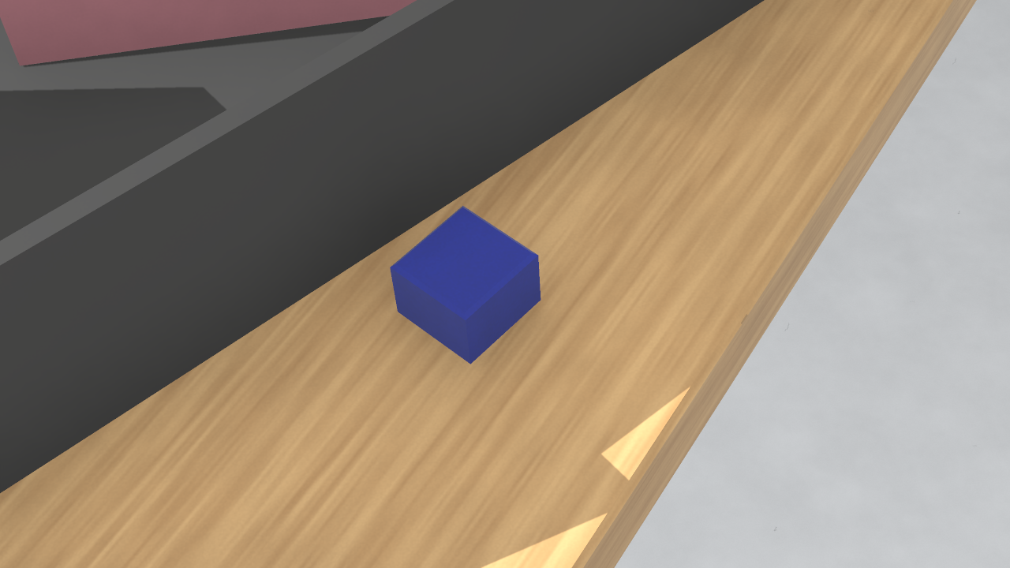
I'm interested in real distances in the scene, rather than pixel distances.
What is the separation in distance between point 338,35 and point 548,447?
175mm

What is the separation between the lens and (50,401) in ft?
1.325

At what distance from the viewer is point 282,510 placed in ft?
1.328

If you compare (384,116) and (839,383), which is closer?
(384,116)

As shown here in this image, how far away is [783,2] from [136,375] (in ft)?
0.811

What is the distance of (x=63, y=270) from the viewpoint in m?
0.378

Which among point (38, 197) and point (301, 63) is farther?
point (301, 63)

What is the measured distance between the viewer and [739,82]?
0.495m

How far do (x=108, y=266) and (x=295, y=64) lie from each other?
0.460 ft

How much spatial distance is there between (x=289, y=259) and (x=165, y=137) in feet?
0.269

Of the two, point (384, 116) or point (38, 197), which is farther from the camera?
point (38, 197)

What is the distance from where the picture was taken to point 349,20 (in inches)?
20.35

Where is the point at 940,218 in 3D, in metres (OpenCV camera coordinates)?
(0.352, -0.053, 1.248)

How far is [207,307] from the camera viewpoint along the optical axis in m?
0.423

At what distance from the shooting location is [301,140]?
1.336 ft

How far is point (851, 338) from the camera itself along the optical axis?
3.867 feet

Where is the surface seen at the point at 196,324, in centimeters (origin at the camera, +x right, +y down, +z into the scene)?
(-8.5, 1.1, 42.4)
